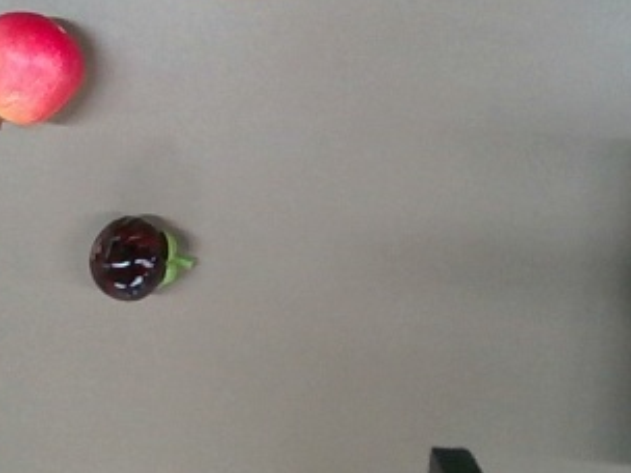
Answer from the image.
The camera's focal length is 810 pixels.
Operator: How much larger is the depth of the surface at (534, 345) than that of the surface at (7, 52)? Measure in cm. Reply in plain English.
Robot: Close to 11.9cm.
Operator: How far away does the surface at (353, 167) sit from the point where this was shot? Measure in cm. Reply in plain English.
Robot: Depth: 60.4cm.
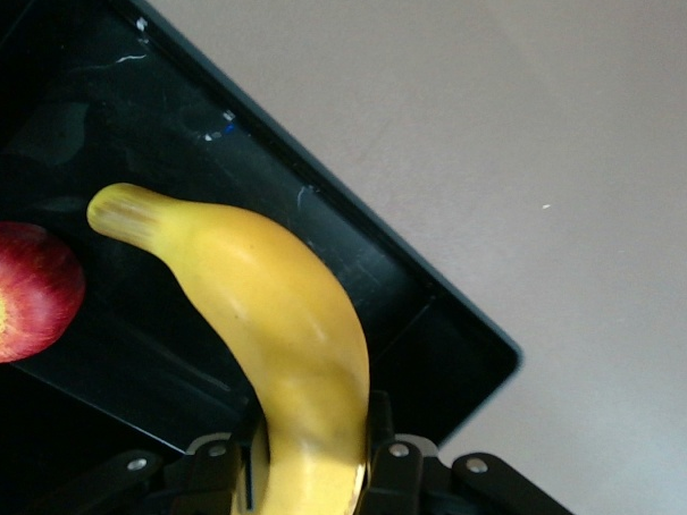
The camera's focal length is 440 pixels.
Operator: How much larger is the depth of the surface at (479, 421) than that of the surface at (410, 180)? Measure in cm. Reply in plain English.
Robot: Close to 8.1cm.
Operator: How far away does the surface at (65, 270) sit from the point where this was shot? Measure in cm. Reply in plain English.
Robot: Depth: 24.0cm.
